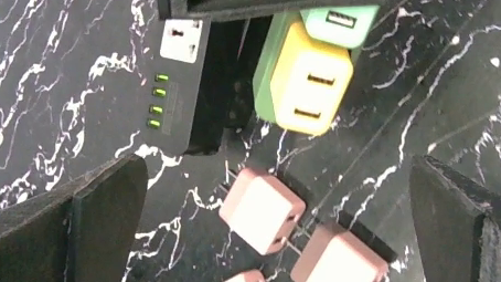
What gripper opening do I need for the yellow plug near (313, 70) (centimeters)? approx. 3.1 centimeters
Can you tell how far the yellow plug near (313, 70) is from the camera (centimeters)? approx. 19.9 centimeters
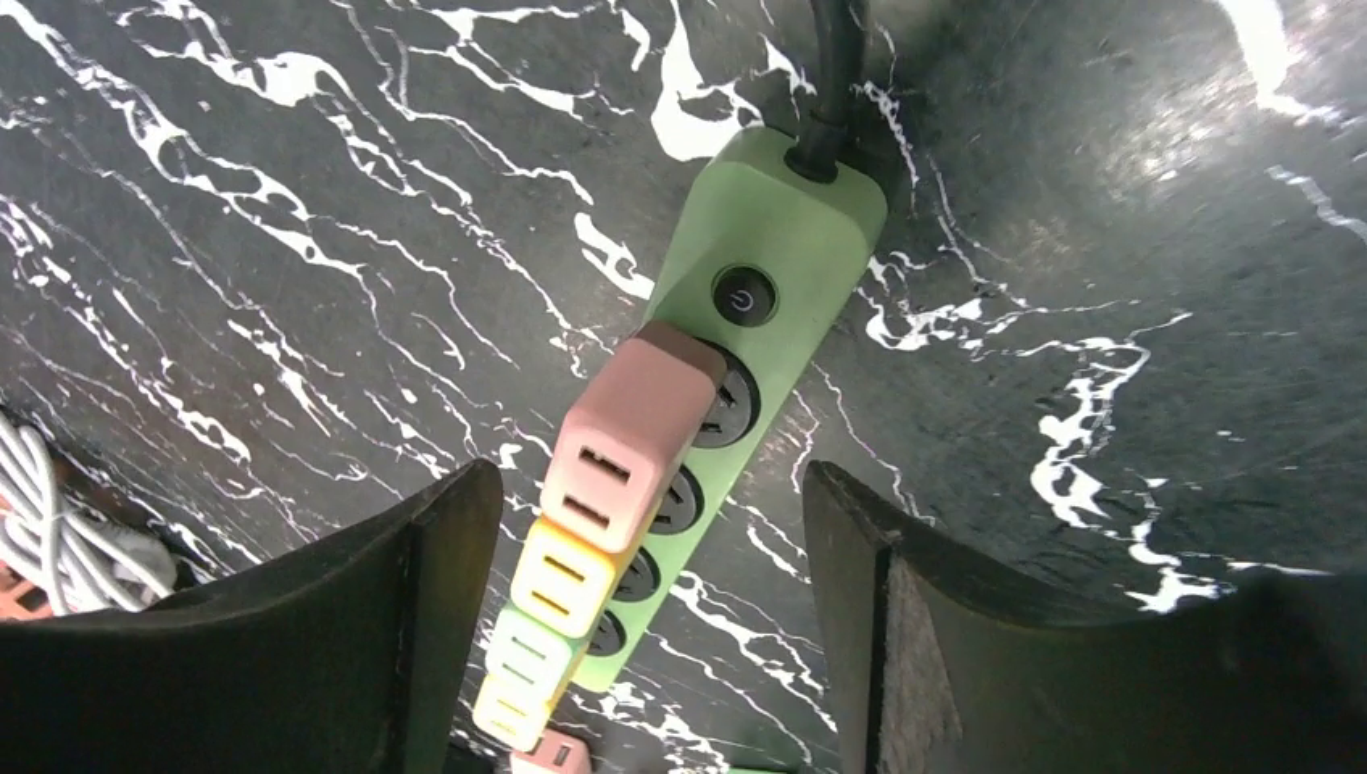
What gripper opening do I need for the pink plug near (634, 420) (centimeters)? approx. 2.7 centimeters
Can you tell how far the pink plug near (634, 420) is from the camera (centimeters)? approx. 15.5 centimeters
